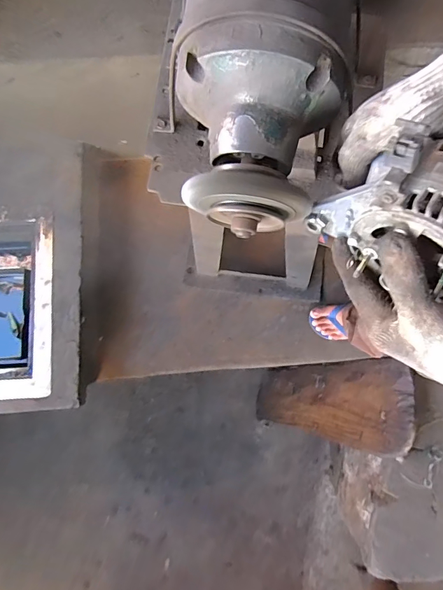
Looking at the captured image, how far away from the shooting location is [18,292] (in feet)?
4.706

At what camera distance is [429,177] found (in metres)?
0.281

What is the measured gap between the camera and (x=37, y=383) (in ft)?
3.945

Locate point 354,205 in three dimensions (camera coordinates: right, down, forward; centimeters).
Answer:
(10.9, -7.4, 32.4)

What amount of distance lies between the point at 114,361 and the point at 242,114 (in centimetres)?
102.9

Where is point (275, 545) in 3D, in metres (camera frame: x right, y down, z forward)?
(0.273, 1.200, 2.121)

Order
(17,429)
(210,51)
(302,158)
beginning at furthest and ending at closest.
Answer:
(17,429) > (302,158) > (210,51)

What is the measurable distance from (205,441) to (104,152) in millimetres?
1407

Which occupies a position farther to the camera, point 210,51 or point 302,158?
point 302,158

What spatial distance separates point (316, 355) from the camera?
125.7 cm

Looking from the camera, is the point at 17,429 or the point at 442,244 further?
the point at 17,429

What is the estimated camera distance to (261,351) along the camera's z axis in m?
1.280

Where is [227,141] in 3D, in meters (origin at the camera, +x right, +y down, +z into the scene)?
(0.006, -0.134, 0.346)

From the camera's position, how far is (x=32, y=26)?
0.830 m

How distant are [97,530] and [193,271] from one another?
1.430 m

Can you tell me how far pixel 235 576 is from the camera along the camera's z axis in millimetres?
2076

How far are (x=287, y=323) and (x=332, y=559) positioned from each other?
133.4cm

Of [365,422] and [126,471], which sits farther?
[126,471]

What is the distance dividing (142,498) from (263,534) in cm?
59.1

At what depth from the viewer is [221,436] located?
81.24 inches

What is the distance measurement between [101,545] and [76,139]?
1.799 metres

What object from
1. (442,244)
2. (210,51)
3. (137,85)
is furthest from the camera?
(137,85)

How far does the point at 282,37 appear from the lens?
0.990ft
